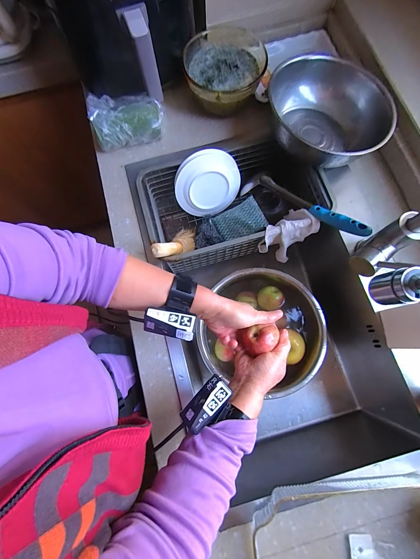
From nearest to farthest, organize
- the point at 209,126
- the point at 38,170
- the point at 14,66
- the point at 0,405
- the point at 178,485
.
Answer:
the point at 0,405, the point at 178,485, the point at 209,126, the point at 14,66, the point at 38,170

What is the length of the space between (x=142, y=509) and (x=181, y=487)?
0.157 ft

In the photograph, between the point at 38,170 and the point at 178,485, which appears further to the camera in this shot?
the point at 38,170

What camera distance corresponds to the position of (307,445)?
0.500 m

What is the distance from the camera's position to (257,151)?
0.559 m

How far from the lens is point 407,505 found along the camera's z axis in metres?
0.373

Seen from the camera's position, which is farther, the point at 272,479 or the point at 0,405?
the point at 272,479

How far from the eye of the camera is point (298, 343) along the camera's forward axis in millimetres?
562

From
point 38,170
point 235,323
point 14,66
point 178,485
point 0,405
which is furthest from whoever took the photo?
point 38,170

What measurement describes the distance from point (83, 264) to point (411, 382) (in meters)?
0.569

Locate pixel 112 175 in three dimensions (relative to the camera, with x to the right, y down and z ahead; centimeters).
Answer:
(-21.2, -22.5, 53.6)

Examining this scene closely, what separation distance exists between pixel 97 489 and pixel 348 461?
397mm

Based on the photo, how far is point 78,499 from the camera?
0.666ft

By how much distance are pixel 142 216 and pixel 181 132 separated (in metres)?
0.216

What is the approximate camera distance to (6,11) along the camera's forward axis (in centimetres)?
54.4

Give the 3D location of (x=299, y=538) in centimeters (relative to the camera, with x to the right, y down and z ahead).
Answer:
(13.6, 39.2, 36.4)

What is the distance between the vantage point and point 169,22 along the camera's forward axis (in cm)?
53.0

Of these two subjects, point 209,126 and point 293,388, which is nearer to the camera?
point 293,388

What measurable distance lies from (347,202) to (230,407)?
0.448 metres

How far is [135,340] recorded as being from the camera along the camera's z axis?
0.443m

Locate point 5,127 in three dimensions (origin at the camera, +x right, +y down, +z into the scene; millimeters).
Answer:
(-616, -457, 748)

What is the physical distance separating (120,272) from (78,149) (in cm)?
79.6

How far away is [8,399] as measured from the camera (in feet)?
0.589
